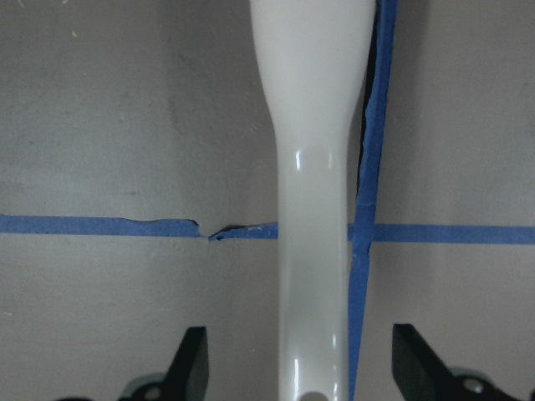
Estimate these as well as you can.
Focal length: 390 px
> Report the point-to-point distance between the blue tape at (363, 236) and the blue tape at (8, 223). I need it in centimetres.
Close to 18.4cm.
